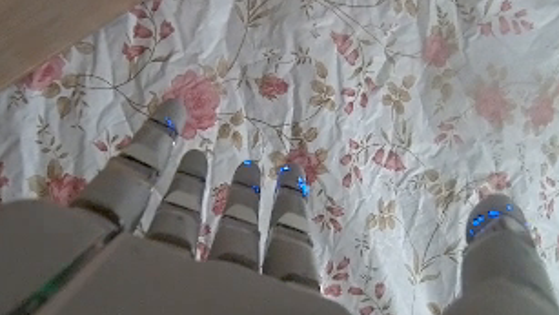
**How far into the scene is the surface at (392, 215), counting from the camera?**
~627mm

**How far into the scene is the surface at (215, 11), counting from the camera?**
~582mm

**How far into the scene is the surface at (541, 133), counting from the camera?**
~666mm

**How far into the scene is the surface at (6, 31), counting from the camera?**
~401mm

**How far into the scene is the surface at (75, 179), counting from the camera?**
~525mm

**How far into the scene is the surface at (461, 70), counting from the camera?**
~639mm

